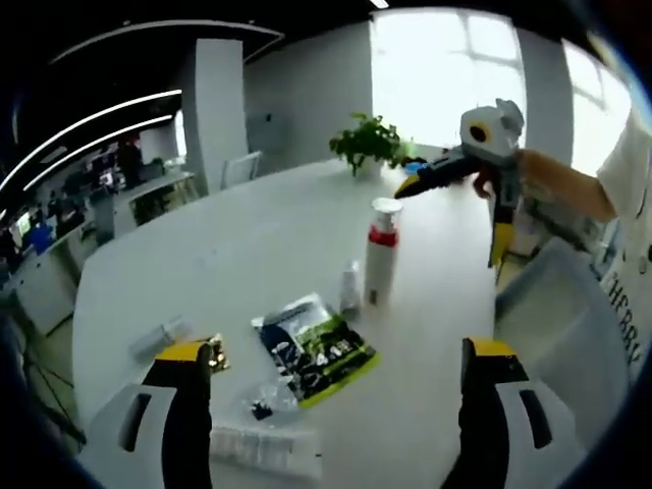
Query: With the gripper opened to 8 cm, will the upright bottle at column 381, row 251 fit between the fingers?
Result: yes
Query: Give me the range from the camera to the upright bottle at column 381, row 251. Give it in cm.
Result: roughly 26.5 cm
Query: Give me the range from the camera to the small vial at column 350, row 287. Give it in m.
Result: roughly 0.330 m
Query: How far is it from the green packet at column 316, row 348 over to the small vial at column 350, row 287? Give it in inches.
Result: roughly 4.3 in
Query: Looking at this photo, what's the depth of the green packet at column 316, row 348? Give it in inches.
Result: roughly 10.3 in
